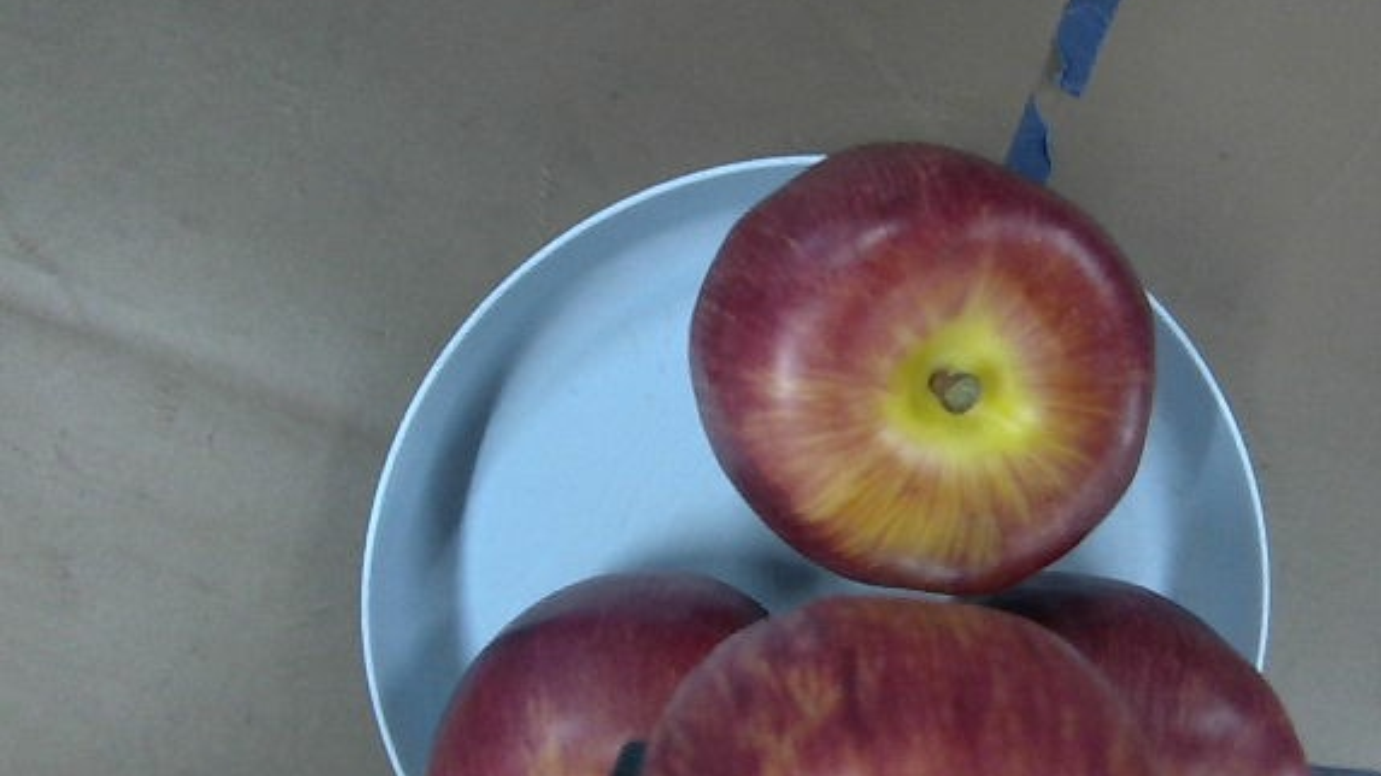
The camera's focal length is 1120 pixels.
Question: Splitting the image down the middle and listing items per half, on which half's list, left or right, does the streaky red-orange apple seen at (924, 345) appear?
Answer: right

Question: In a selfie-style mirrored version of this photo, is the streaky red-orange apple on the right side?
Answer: no

